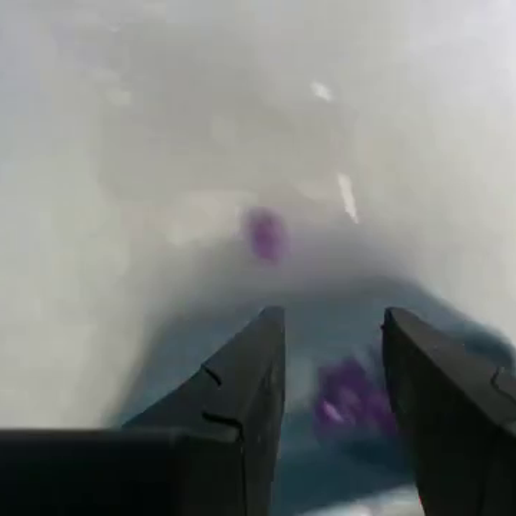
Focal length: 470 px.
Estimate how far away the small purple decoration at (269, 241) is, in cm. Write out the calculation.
Actual size ≈ 2.4 cm
Endpoints: (259, 208), (275, 261)
Size in the image = sqrt((275 - 259)^2 + (261 - 208)^2) = 55 px
Distance from the camera = focal length * actual size / size in the image = 470 * 2.4 / 55 = 20.5 cm
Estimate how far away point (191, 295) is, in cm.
20.2
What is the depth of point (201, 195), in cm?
18.7
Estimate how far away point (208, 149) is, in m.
0.181
